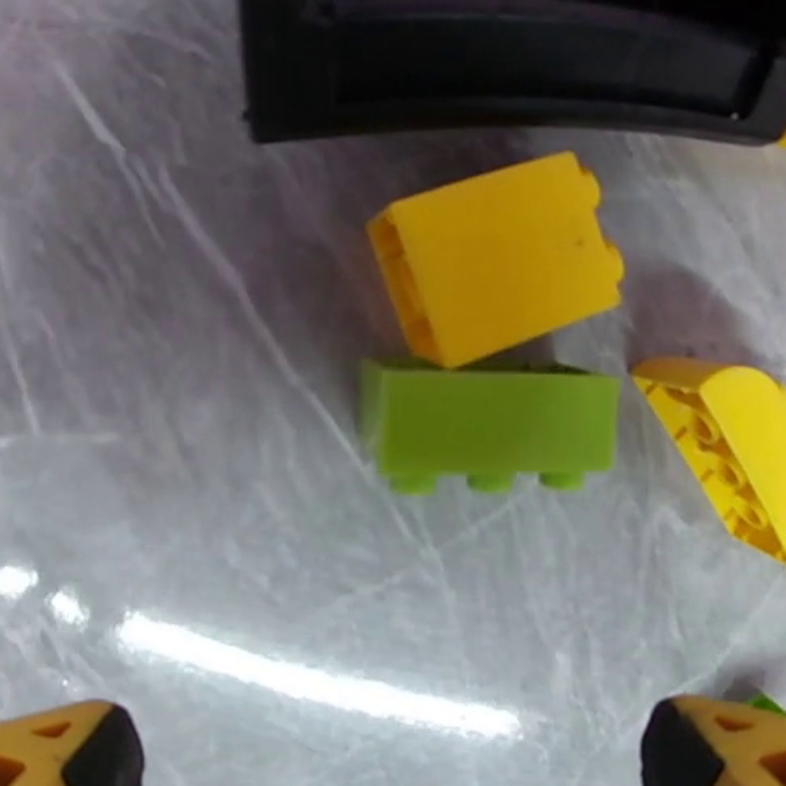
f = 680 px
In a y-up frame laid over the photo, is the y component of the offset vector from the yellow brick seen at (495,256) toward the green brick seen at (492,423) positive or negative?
negative

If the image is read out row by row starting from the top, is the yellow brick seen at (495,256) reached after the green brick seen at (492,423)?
no

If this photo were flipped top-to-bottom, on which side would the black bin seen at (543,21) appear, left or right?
right

